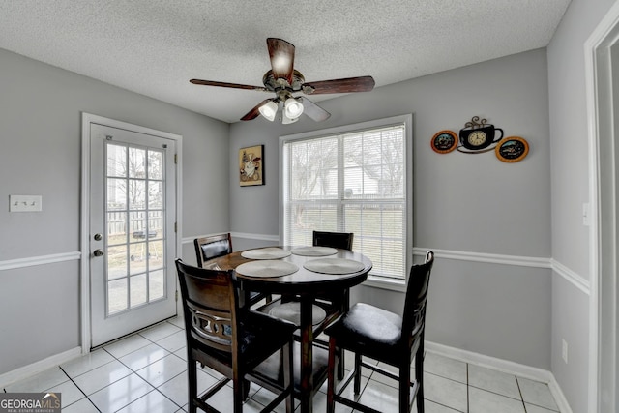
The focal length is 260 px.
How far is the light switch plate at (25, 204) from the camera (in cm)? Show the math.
Edge pixels: (8, 203), (42, 203)
Actual size ~ 26.6 cm
Size in the image = 42 - 8 = 34 px
Distance from the camera = focal length * actual size / size in the image = 260 * 26.6 / 34 = 203.4 cm
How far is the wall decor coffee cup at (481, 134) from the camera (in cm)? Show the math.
Edge pixels: (458, 134), (504, 134)
Actual size ~ 38.5 cm
Size in the image = 504 - 458 = 46 px
Distance from the camera = focal length * actual size / size in the image = 260 * 38.5 / 46 = 217.6 cm
